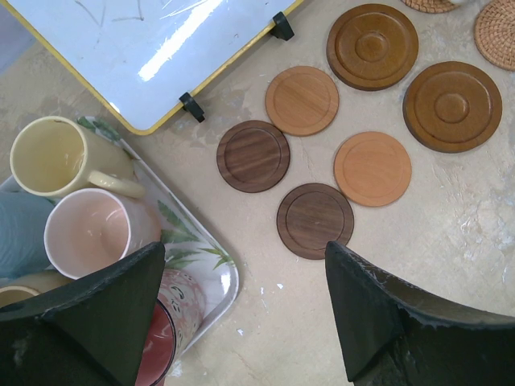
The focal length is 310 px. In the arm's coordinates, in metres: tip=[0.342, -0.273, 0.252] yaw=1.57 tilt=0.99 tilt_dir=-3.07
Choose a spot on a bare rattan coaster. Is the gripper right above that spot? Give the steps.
Bare rattan coaster: at (494, 31)
Spot straight below the gripper: (273, 246)
Gap right in the image ≈ 0.270 m
Gap up in the image ≈ 0.255 m
Image right, in the arm's axes = (cos(yaw), sin(yaw)) = (cos(1.57), sin(1.57)) = (0.001, 1.000)
Image up, in the arm's axes = (-sin(yaw), cos(yaw)) = (-1.000, 0.001)
Move = gap right * image right + gap up * image up = 0.270 * (0.001, 1.000) + 0.255 * (-1.000, 0.001) = (-0.255, 0.270) m
Target = tip + move = (0.342, -0.273) + (-0.255, 0.270) = (0.087, -0.003) m
Length of the move = sqrt((-0.255)^2 + 0.270^2) = 0.371 m
Lined up (within 0.02 m)? 0.371 >= 0.02, so no
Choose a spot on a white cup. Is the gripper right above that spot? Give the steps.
White cup: at (95, 227)
Spot straight below the gripper: (273, 246)
Gap right in the image ≈ -0.203 m
Gap up in the image ≈ 0.021 m
Image right, in the arm's axes = (cos(yaw), sin(yaw)) = (cos(1.57), sin(1.57)) = (0.001, 1.000)
Image up, in the arm's axes = (-sin(yaw), cos(yaw)) = (-1.000, 0.001)
Move = gap right * image right + gap up * image up = -0.203 * (0.001, 1.000) + 0.021 * (-1.000, 0.001) = (-0.021, -0.203) m
Target = tip + move = (0.342, -0.273) + (-0.021, -0.203) = (0.321, -0.476) m
Length of the move = sqrt((-0.021)^2 + (-0.203)^2) = 0.204 m
Lined up (within 0.02 m)? 0.204 >= 0.02, so no
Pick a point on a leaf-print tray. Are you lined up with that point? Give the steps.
Leaf-print tray: at (194, 252)
Spot straight below the gripper: (273, 246)
Gap right in the image ≈ -0.095 m
Gap up in the image ≈ -0.009 m
Image right, in the arm's axes = (cos(yaw), sin(yaw)) = (cos(1.57), sin(1.57)) = (0.001, 1.000)
Image up, in the arm's axes = (-sin(yaw), cos(yaw)) = (-1.000, 0.001)
Move = gap right * image right + gap up * image up = -0.095 * (0.001, 1.000) + (-0.009) * (-1.000, 0.001) = (0.009, -0.095) m
Target = tip + move = (0.342, -0.273) + (0.009, -0.095) = (0.351, -0.368) m
Length of the move = sqrt(0.009^2 + (-0.095)^2) = 0.095 m
Lined up (within 0.02 m)? 0.095 >= 0.02, so no
